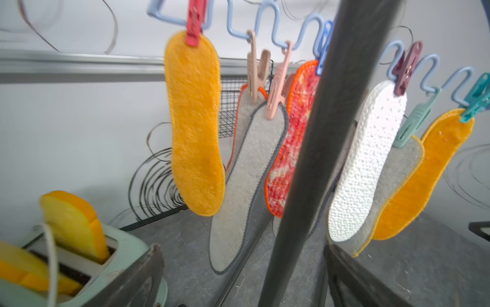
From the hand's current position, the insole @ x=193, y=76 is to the left.
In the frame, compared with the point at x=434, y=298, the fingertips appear higher.
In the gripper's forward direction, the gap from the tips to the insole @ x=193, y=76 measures 3.8 in.
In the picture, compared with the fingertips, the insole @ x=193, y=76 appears higher.
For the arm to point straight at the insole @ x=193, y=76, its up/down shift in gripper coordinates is 3.1 in up.
